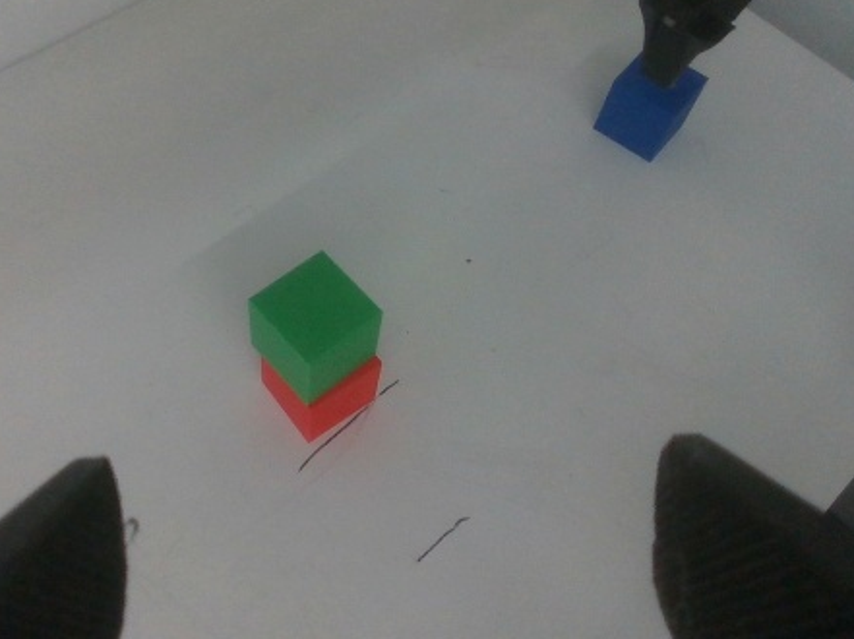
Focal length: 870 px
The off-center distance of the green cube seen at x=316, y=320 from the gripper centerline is 2.8 cm to the left.
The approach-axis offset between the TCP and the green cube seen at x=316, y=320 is 29.1 cm.
